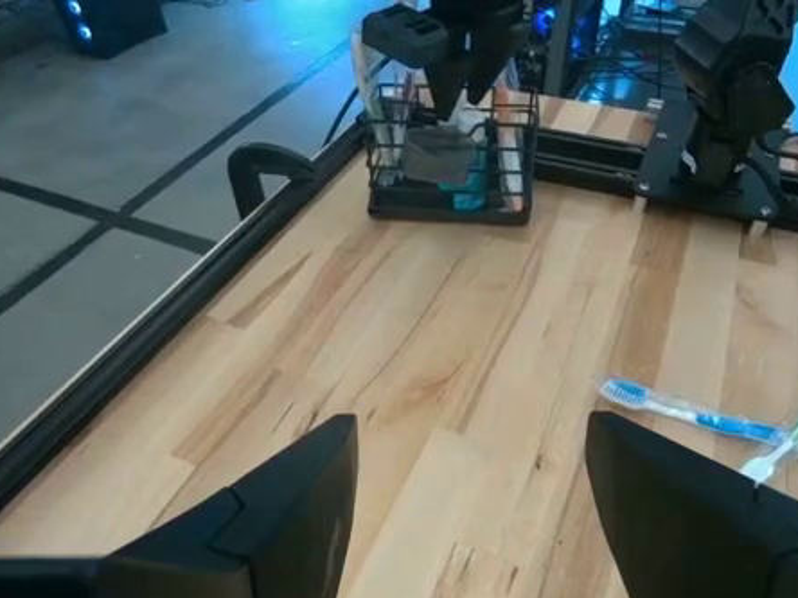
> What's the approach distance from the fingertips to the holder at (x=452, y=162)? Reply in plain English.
Depth-wise, along the approach, the holder at (x=452, y=162) lies in front of the fingers by 0.419 metres.
